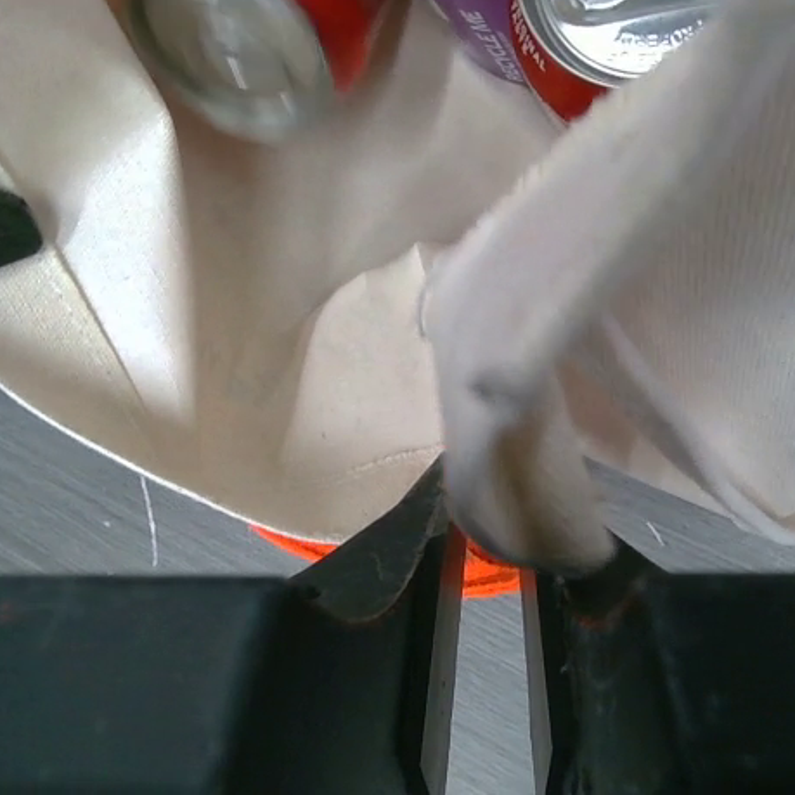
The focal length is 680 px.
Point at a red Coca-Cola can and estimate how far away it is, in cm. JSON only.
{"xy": [257, 42], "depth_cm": 17.0}
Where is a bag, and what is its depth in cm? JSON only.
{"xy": [776, 271], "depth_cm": 11.1}
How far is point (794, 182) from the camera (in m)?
0.102
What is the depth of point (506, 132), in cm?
23.1
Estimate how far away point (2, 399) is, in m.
0.318
